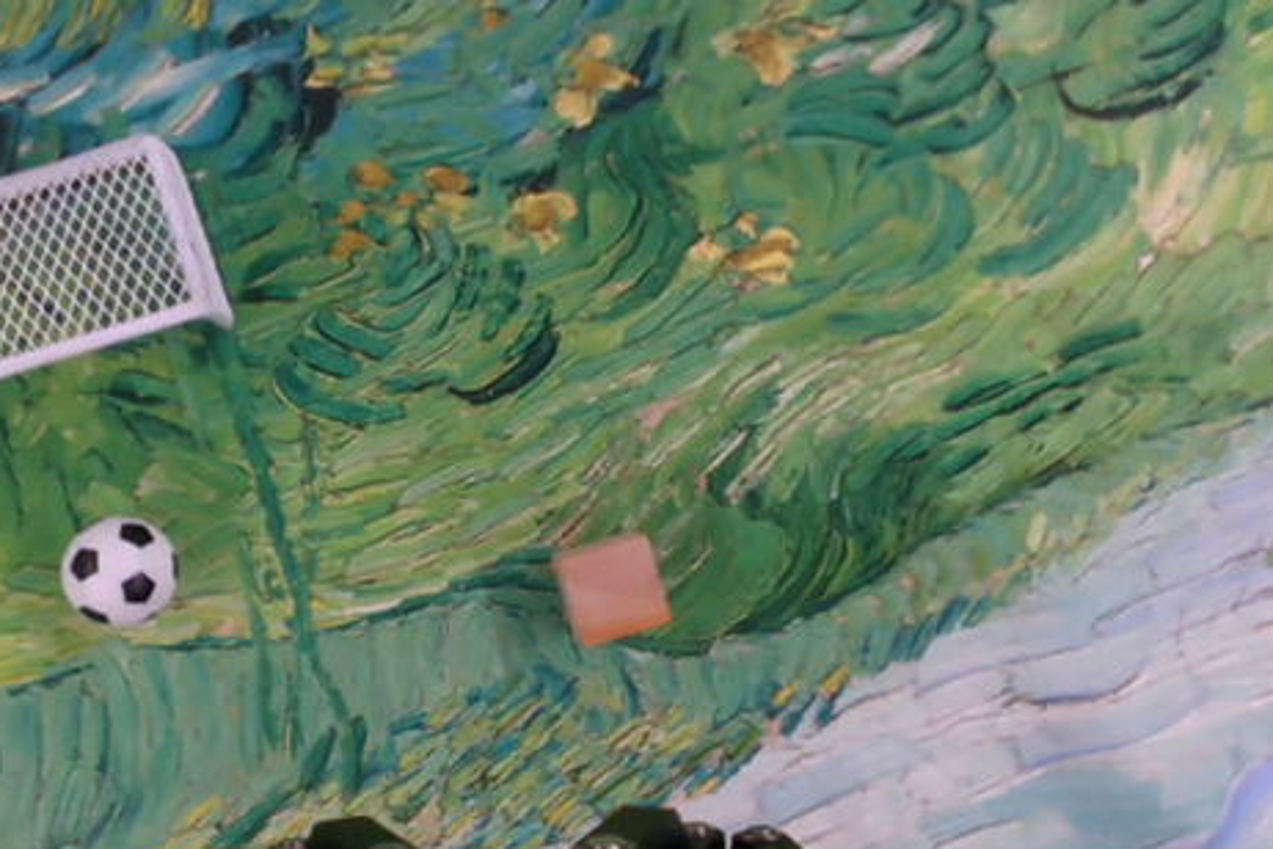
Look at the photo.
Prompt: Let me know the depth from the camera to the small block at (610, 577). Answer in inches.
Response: About 15.9 in.

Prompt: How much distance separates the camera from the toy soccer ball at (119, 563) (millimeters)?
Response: I'd estimate 387 mm.

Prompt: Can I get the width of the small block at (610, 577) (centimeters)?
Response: I'd put it at 3.1 cm.

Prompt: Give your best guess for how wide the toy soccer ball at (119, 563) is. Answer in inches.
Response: About 1.3 in, judging by the image.

